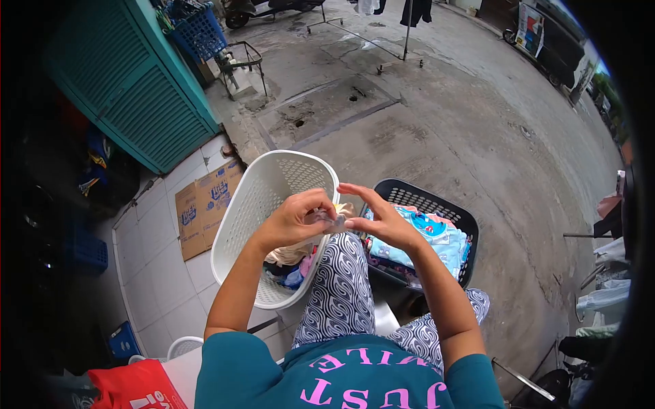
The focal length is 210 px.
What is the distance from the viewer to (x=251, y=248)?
292 mm

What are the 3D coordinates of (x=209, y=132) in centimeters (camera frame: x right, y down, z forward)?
(-76.9, -56.6, 124.5)

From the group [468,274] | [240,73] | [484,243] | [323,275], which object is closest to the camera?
[323,275]

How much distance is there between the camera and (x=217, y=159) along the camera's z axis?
1273 millimetres

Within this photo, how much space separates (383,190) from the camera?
731 millimetres

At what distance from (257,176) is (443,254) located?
639mm

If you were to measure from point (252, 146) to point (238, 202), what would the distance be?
66.8cm

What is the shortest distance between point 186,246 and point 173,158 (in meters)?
0.648

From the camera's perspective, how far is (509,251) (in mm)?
879

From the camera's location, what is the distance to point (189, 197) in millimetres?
1197

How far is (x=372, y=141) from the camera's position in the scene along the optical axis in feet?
4.071

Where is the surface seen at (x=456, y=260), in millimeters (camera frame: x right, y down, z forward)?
(432, 148, 550)

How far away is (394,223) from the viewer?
294 millimetres

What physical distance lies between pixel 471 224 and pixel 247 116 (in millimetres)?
1502

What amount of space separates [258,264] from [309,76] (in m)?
1.799

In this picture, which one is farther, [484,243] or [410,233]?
[484,243]

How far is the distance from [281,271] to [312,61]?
1922 millimetres

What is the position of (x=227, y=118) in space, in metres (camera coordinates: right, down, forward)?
(-0.649, -0.672, 1.270)

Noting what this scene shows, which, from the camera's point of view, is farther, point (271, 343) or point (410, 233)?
point (271, 343)

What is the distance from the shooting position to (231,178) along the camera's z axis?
1.194 meters

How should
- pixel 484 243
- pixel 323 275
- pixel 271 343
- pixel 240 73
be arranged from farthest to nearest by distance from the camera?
pixel 240 73 → pixel 484 243 → pixel 271 343 → pixel 323 275

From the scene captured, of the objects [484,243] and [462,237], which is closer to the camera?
[462,237]

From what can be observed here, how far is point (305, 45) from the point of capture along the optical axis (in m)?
1.863
